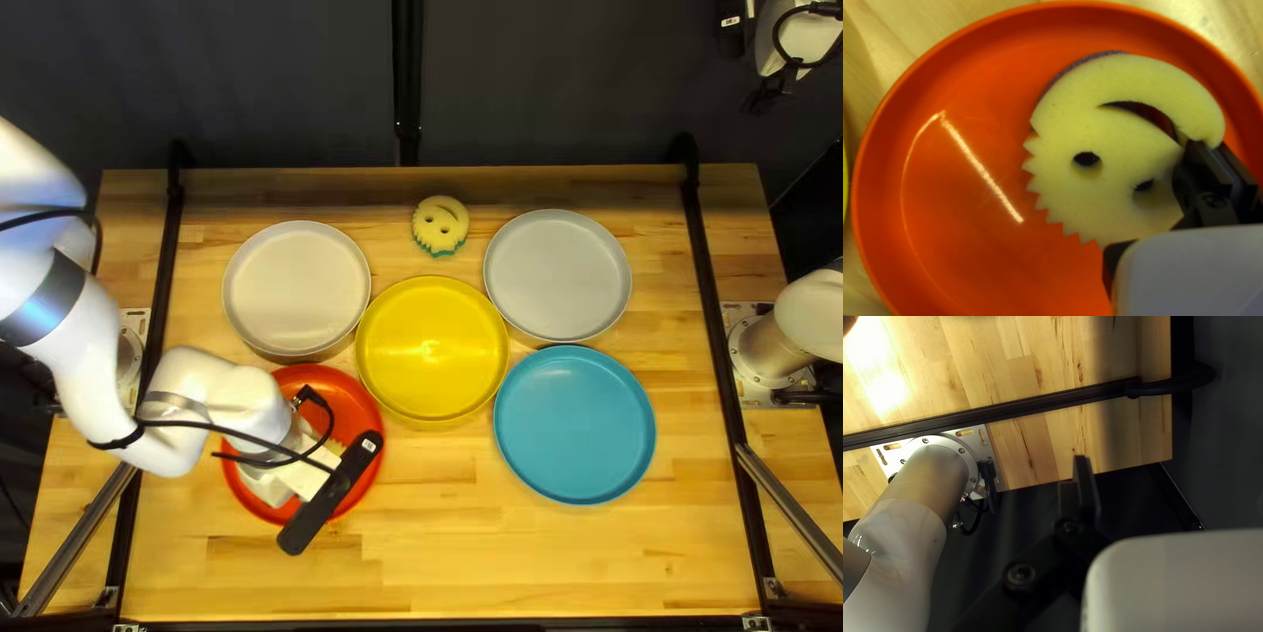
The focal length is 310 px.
How far is the point at [1259, 181] located from the purple-edged smiley sponge located at [1115, 193] in inches? A rough figure will do. -> I get 4 inches.
How far from the point at [862, 30] is the point at [1124, 218] in inches? A rough figure will do. -> Around 6 inches, point to point.
How far is the purple-edged smiley sponge located at [1115, 193] from where the picture was taken in inches? A rough figure will do. -> The camera is 6 inches from the purple-edged smiley sponge located at [1115, 193].
What is the distance between the point at [943, 127] and the point at [905, 271], measured point to point in inches? A rough figure will do. -> About 4 inches.
Let me know the depth of the point at [943, 127]. Answer in inches. A rough figure will do. -> About 7 inches from the camera.
Distance, the point at [1094, 148] to the point at [977, 235] in inches? A rough figure will do. -> Best guess: 4 inches.
I'd like the distance from the camera to the point at [977, 235]. Answer in inches. A rough figure will do. -> About 8 inches.
